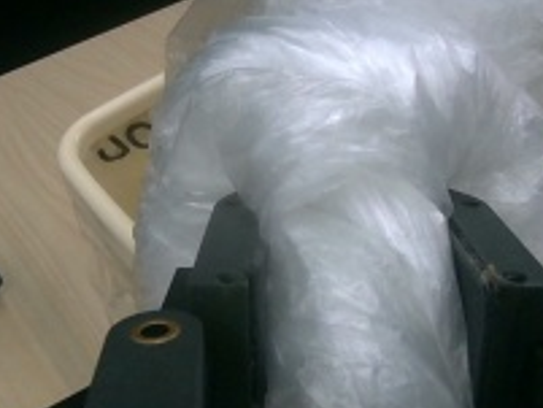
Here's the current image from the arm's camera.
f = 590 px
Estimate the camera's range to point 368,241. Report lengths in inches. around 3.3 inches
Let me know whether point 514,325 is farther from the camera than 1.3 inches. yes
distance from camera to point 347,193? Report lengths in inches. around 3.4 inches
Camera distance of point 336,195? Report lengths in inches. around 3.4 inches
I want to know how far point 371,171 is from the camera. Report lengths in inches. around 3.5 inches
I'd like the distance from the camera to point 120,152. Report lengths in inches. around 10.8 inches
